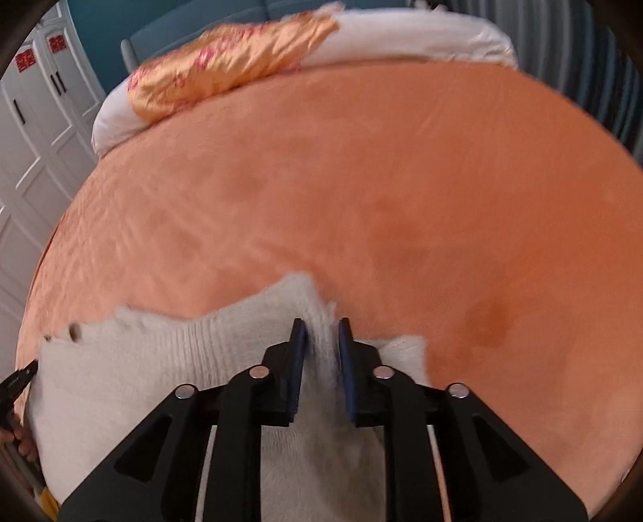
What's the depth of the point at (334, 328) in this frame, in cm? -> about 13.4 centimetres
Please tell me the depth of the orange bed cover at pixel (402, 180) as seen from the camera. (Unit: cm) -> about 21.1 centimetres
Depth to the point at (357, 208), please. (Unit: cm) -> about 20.2 centimetres
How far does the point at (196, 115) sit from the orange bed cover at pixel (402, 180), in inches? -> about 23.6 inches
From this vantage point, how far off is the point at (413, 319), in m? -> about 0.141 metres
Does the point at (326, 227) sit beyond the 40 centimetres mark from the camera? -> no
